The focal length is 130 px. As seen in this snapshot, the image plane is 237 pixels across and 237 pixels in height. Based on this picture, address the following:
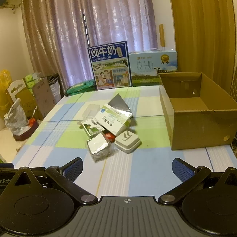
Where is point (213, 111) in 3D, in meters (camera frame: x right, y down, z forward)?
(0.230, -0.022, 0.278)

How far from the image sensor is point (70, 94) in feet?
2.838

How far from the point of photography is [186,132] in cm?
32.6

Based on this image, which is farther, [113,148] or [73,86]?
[73,86]

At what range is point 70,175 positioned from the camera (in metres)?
0.098

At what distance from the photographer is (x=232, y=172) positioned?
0.200 ft

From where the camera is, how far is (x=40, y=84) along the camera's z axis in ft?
4.329

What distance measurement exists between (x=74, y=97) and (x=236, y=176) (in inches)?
34.45

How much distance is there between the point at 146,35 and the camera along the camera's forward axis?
54.39 inches

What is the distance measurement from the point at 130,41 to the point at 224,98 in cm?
142.9

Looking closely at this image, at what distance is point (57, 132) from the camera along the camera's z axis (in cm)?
55.1

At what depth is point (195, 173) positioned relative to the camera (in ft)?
0.263

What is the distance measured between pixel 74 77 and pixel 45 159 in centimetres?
160.3

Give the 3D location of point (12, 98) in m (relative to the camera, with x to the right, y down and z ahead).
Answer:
(-1.231, -0.248, 1.213)

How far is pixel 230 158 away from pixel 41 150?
0.653 meters

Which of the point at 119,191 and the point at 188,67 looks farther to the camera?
the point at 188,67

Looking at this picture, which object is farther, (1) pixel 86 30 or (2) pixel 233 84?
(1) pixel 86 30

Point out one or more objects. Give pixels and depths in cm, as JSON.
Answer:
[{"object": "cardboard box", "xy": [201, 128], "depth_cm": 31.0}]
